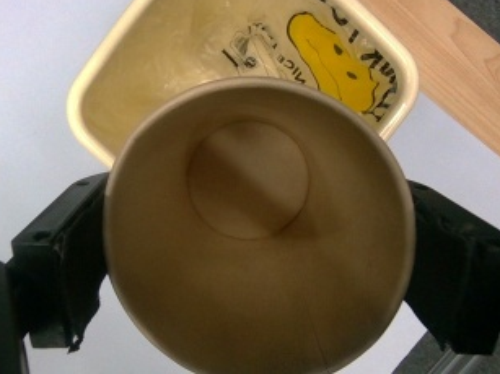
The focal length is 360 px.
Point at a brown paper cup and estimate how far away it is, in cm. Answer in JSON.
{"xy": [259, 228], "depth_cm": 16.3}
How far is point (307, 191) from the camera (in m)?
0.156
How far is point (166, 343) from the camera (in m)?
0.081
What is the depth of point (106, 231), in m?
0.080
